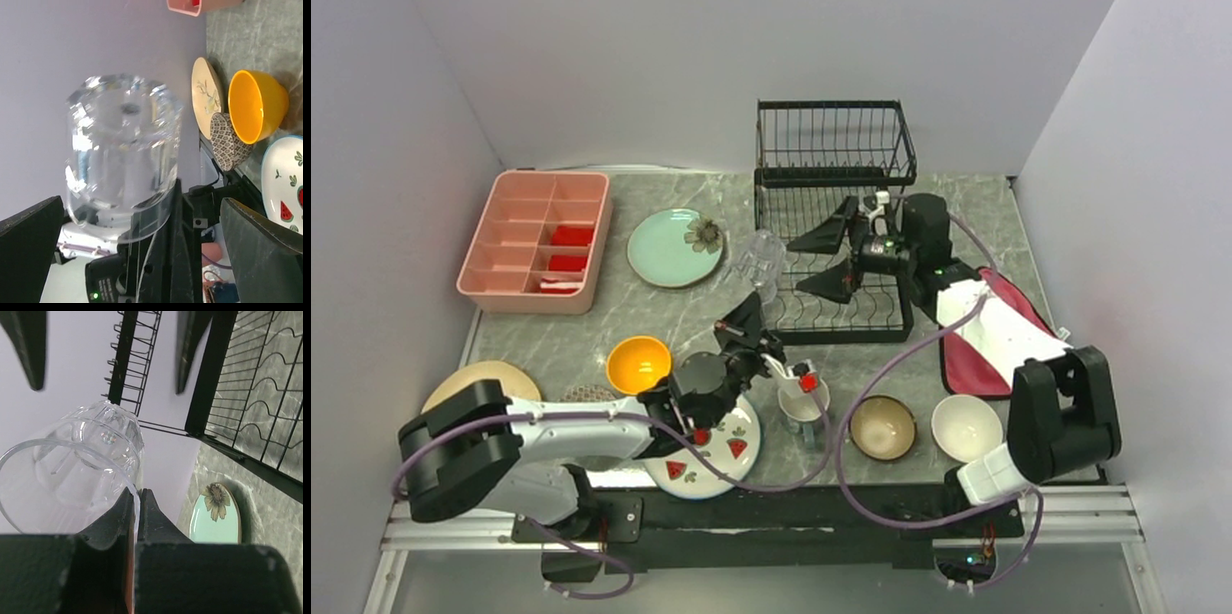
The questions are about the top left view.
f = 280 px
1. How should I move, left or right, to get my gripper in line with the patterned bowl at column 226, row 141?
Right
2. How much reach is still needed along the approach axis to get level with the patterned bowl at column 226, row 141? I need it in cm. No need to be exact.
28 cm
